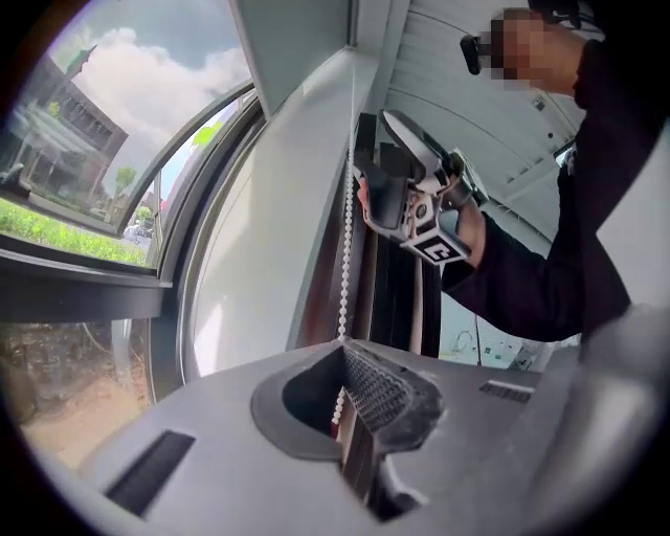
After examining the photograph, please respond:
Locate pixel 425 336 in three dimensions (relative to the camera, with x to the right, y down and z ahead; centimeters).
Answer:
(26.8, 21.1, 42.0)

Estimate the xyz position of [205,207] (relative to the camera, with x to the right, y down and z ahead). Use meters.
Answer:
(-0.286, -0.130, 0.274)

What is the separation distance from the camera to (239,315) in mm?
274

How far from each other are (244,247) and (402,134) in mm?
318

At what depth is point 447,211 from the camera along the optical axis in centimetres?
14.5

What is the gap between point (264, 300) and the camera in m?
0.279

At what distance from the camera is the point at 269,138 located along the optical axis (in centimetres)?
33.7

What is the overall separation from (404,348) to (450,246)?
377mm

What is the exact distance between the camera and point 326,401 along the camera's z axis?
0.262 feet

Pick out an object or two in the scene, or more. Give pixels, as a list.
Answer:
- bead chain (347,251)

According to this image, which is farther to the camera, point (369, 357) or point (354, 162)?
point (354, 162)

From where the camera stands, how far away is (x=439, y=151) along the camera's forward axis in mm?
137

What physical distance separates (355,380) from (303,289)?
21.6 centimetres

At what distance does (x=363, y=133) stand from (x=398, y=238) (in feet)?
1.491

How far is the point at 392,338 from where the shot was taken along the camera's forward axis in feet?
1.363

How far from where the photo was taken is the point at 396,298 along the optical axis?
17.33 inches

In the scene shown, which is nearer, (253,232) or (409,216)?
(409,216)

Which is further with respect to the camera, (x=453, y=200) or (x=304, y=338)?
(x=304, y=338)
